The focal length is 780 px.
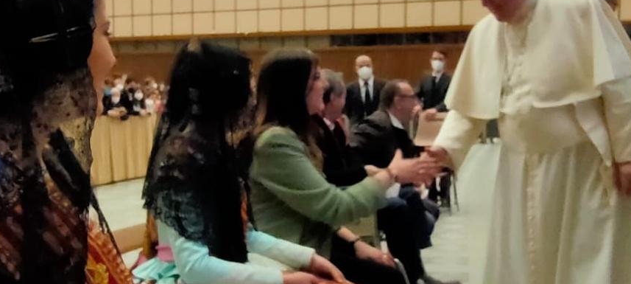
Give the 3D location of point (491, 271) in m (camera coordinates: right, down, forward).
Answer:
(0.59, 0.43, 2.57)

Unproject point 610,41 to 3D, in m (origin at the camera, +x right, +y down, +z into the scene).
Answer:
(0.91, -0.31, 2.37)

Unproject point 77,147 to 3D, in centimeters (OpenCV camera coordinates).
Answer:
(-35, 1, 116)

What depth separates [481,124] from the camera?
2693 millimetres

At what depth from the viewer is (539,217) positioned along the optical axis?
2475mm

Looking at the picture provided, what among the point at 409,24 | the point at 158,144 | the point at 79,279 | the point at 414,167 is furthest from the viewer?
the point at 409,24

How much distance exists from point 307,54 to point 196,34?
17756mm

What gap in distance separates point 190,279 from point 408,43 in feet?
52.6

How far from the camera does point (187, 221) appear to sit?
1.88 metres

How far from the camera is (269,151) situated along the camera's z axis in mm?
2369

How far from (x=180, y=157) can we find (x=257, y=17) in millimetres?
17136

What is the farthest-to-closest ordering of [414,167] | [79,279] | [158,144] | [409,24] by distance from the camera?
[409,24] → [414,167] → [158,144] → [79,279]

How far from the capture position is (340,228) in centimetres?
266

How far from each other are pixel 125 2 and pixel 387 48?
23.0 feet

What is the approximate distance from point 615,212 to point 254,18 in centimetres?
1688

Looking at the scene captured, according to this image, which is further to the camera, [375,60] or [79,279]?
[375,60]

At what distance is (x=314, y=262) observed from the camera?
6.75 feet

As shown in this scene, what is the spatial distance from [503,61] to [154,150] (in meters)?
1.21

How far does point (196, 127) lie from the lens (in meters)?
2.00

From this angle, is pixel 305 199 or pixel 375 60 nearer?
pixel 305 199

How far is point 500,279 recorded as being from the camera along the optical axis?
8.41 feet

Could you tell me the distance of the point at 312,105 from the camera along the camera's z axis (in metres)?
2.65
